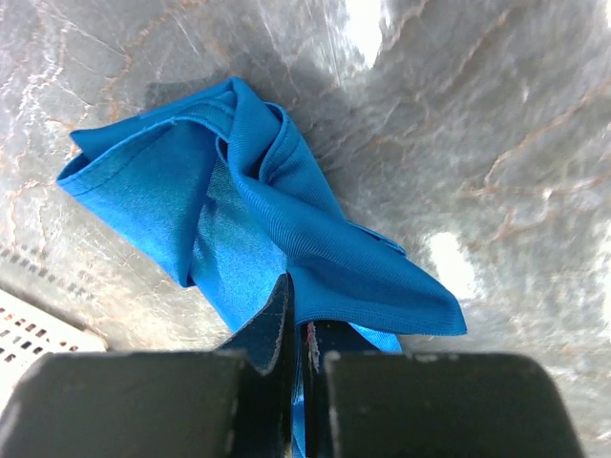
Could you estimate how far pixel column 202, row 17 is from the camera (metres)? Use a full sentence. From where the picture was taken, pixel column 202, row 17 is about 0.098 m away.
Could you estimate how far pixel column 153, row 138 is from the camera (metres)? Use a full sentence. From where the picture was taken, pixel column 153, row 138 is about 0.120 m away.
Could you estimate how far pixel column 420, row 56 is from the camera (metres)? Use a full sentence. From where the picture was taken, pixel column 420, row 56 is about 0.085 m away.
